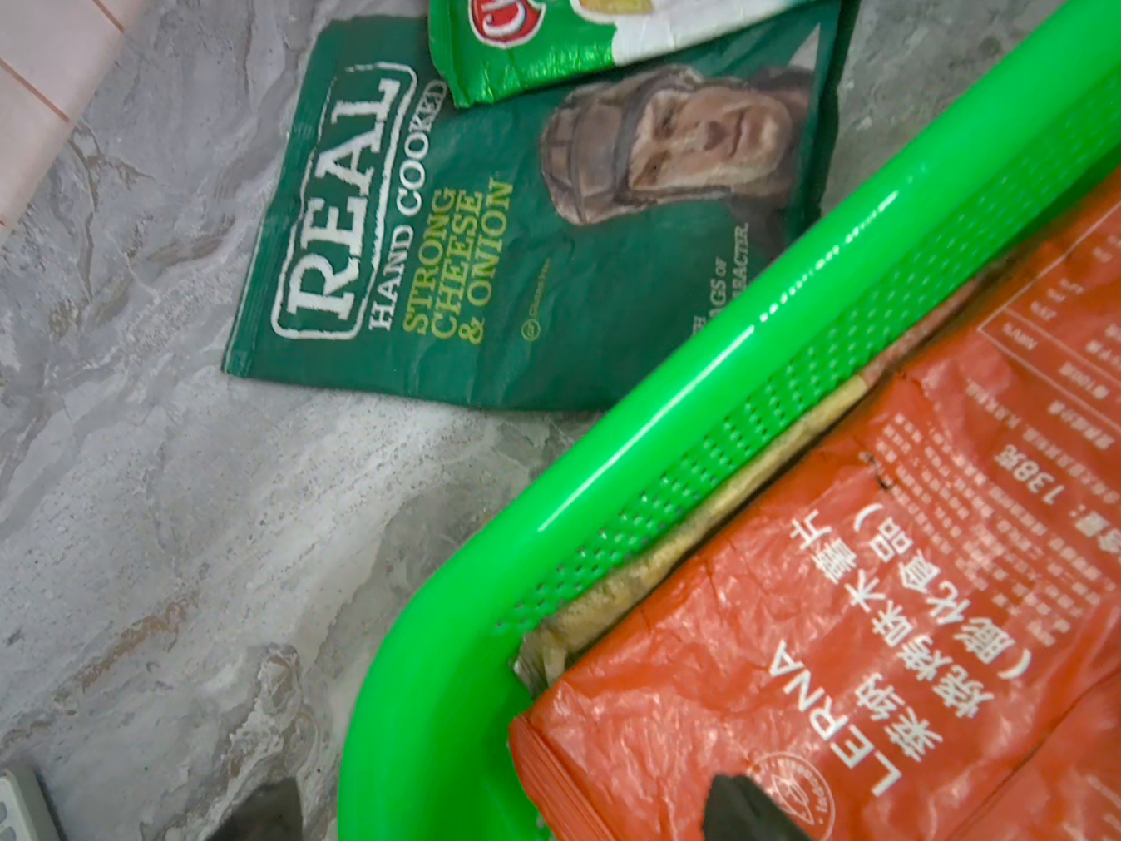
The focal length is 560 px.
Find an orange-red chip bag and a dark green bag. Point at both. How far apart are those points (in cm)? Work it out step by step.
Orange-red chip bag: pixel (985, 641), depth ≈ 15.9 cm
Dark green bag: pixel (497, 256), depth ≈ 24.8 cm
Difference in the image plane ≈ 19.6 cm
Depth difference = 24.8 - 15.9 = 8.9 cm
Distance = √(difference in the image plane² + depth difference²) = √(19.6² + 8.9²) = 21.5 cm
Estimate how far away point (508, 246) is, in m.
0.248
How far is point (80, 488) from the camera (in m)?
0.281
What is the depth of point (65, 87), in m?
0.349
